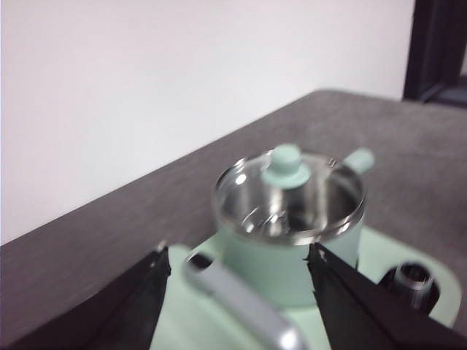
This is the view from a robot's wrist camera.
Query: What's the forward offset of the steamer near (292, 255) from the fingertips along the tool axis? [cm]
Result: 14.7 cm
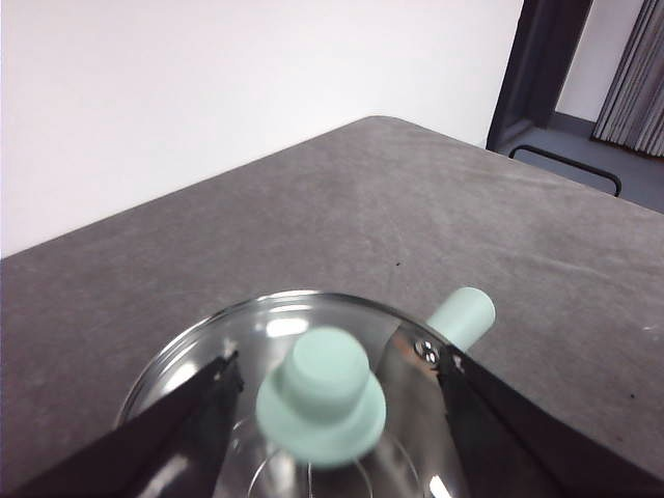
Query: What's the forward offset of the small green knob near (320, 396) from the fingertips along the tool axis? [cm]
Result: 2.9 cm
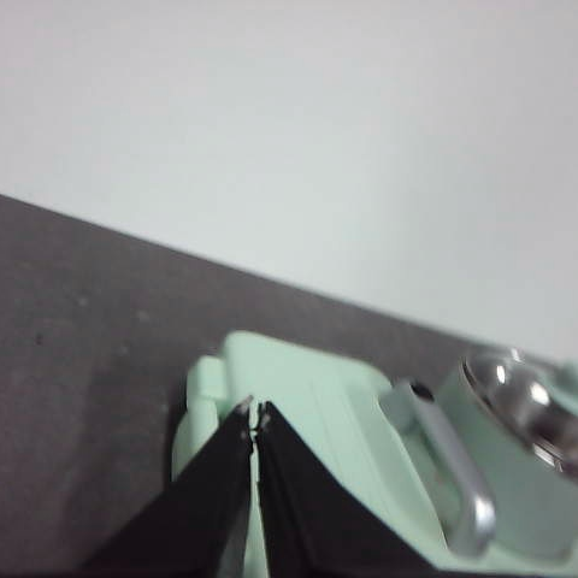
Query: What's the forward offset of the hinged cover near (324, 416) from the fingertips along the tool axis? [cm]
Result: 24.9 cm
